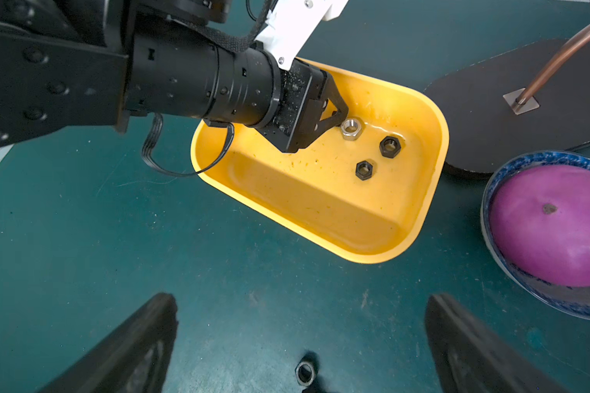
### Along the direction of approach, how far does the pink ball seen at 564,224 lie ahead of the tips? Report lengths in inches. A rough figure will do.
3 in

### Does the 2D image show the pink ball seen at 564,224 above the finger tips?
Yes

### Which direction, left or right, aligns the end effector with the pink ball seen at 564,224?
Right

